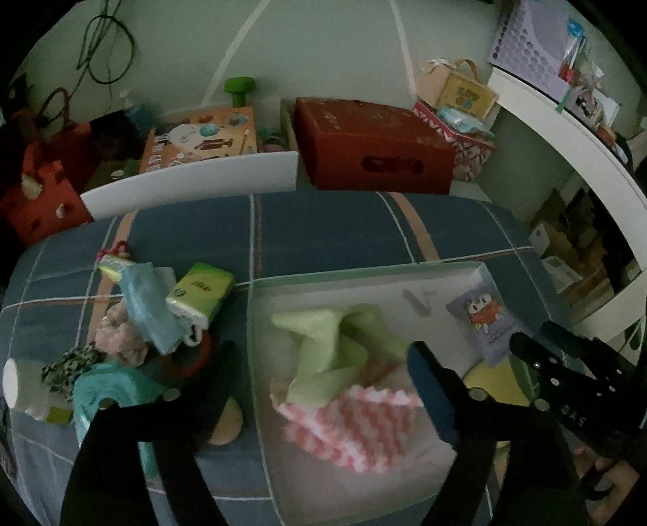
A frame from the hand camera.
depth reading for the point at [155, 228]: 28.7 cm
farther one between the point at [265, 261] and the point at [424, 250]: the point at [424, 250]
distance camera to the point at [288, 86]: 48.1 cm
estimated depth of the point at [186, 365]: 19.8 cm
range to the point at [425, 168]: 47.0 cm
